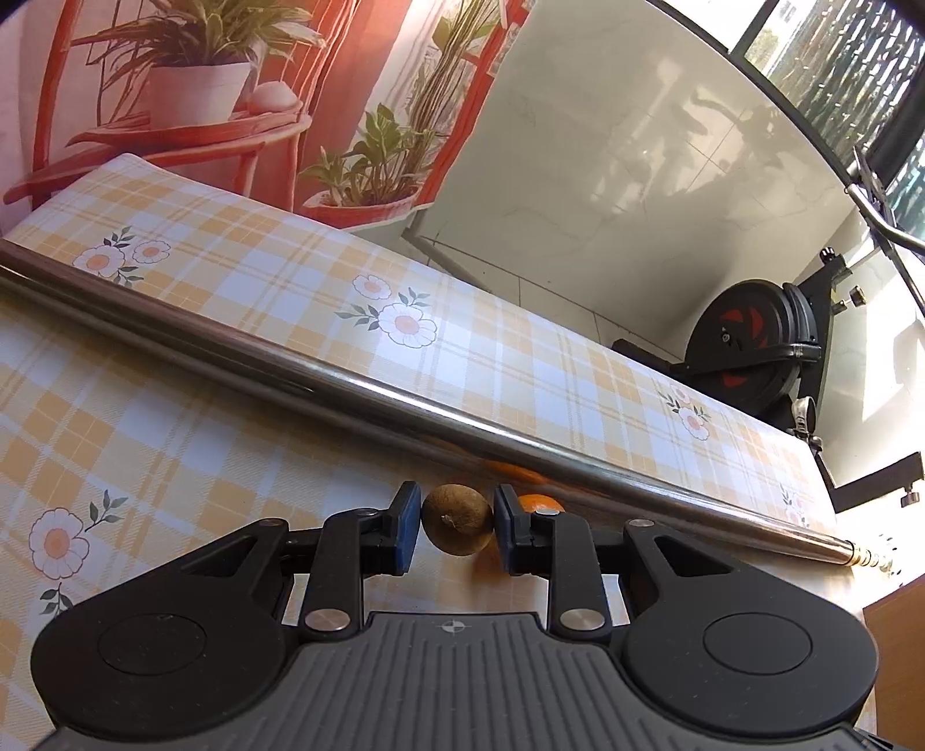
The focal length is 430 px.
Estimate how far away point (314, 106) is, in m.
0.53
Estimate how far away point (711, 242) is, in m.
1.19
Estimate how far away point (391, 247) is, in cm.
105.7
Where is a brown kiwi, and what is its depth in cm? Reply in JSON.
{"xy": [457, 517], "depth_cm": 13.3}
